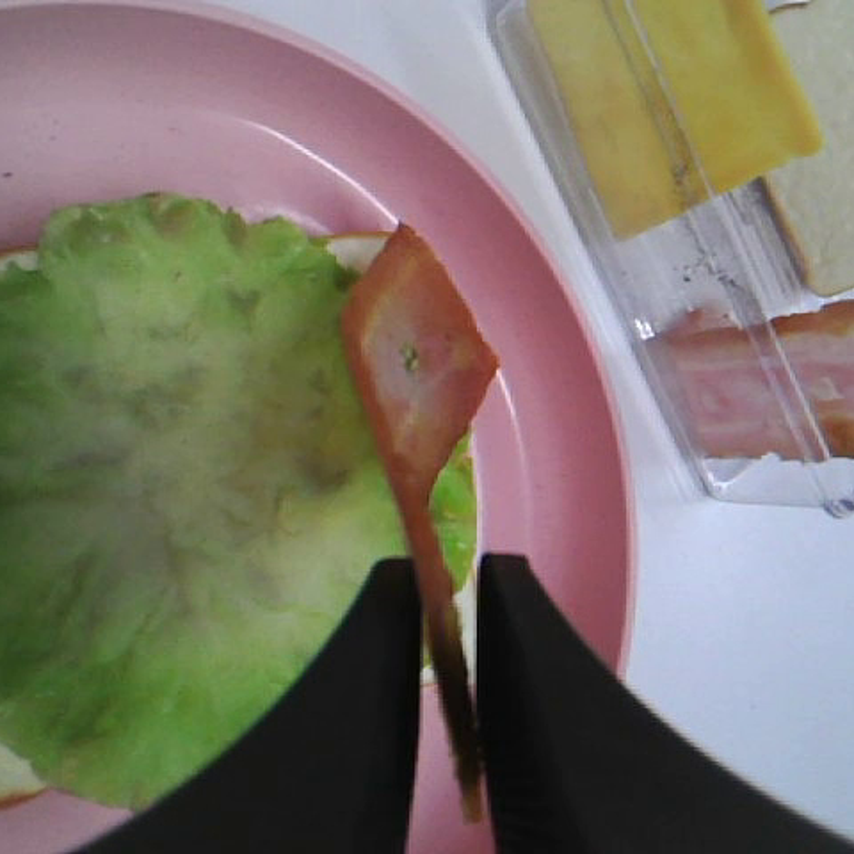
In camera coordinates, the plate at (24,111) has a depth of 177 mm.
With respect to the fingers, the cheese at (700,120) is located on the right.
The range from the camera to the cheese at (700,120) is 234 mm.
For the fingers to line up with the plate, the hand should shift 83 mm left.
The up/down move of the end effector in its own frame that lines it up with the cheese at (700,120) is 56 mm up.
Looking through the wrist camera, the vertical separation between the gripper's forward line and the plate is 61 mm up.
